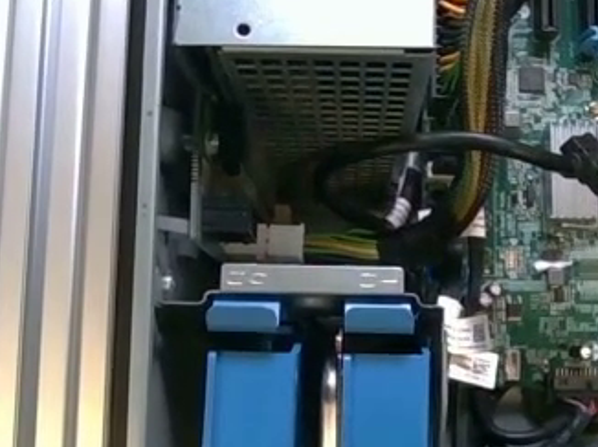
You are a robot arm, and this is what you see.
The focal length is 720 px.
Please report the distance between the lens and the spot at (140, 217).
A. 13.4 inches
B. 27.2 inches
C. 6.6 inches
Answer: C.
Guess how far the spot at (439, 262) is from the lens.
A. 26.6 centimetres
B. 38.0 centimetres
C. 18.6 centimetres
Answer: A.
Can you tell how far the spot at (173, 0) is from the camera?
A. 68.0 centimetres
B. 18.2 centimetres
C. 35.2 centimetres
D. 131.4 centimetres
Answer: B.
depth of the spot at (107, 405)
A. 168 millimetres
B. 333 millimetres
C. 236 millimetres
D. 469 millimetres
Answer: B.
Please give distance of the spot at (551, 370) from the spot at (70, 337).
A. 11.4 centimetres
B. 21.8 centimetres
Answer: B.
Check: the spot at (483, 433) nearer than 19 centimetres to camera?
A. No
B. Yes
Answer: A.
